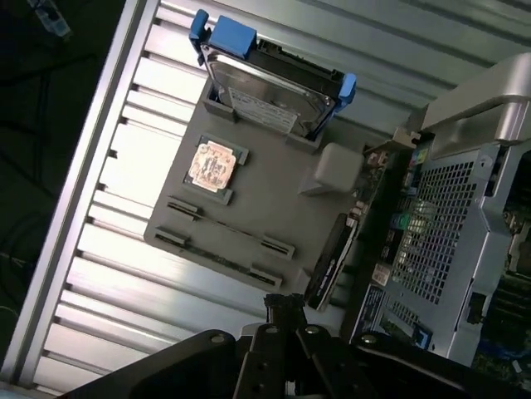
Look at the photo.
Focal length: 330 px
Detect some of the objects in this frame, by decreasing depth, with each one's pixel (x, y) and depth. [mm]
1. gray plastic block: [241, 154]; 354 mm
2. gray plastic block: [224, 198]; 353 mm
3. gray plastic block: [275, 248]; 347 mm
4. gray plastic block: [276, 278]; 344 mm
5. gray plastic block: [162, 233]; 340 mm
6. gray plastic block: [299, 143]; 338 mm
7. gray plastic block: [226, 112]; 337 mm
8. gray plastic block: [185, 210]; 336 mm
9. silver computer case: [450, 261]; 238 mm
10. hard drive: [274, 88]; 233 mm
11. gray plastic block: [338, 168]; 230 mm

